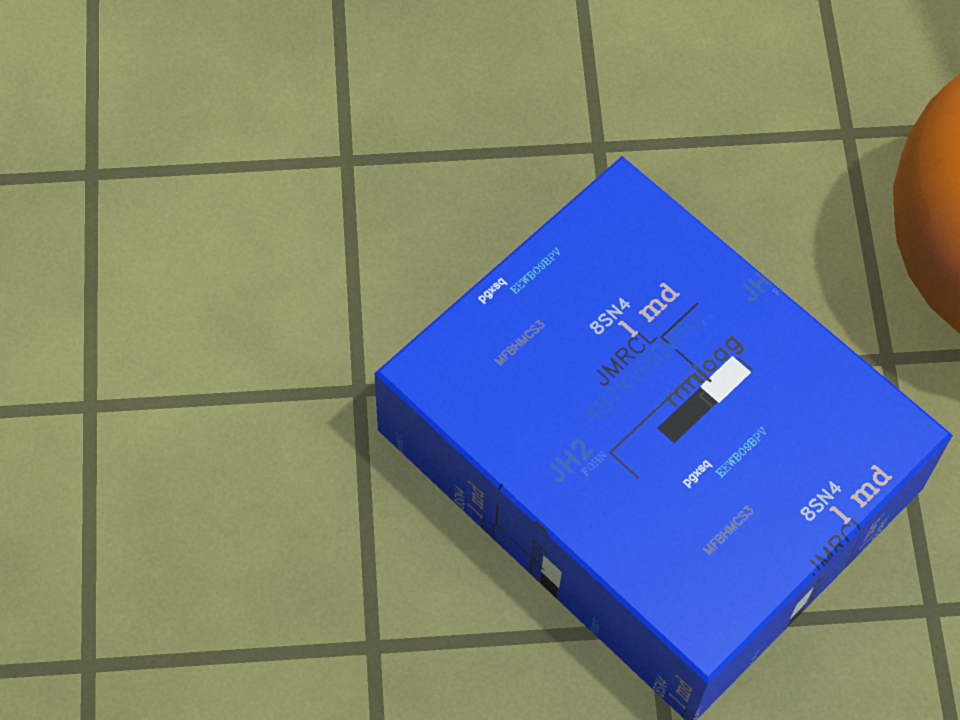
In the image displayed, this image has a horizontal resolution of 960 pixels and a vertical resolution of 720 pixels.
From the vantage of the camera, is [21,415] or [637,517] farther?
[21,415]

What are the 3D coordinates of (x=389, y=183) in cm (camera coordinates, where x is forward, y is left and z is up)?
(44.8, 1.9, 3.8)

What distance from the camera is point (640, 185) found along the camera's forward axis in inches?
16.35

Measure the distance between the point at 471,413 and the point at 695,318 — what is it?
0.157 feet

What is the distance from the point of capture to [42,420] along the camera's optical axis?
0.422 metres

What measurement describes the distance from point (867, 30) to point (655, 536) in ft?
0.479

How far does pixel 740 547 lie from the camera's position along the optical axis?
383 mm

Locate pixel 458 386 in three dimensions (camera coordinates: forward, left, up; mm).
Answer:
(396, 4, -5)

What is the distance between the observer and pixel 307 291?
0.436 meters

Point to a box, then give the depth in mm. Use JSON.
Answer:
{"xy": [656, 434], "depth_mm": 392}

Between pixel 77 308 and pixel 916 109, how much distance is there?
186 mm

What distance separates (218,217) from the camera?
44.4 centimetres

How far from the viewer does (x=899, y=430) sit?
39.3cm

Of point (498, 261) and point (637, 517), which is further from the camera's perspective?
point (498, 261)

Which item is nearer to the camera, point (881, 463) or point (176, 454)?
point (881, 463)

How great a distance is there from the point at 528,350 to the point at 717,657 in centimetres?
6.9

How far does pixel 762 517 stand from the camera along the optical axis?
0.385 m

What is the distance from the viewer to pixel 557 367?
1.305 ft
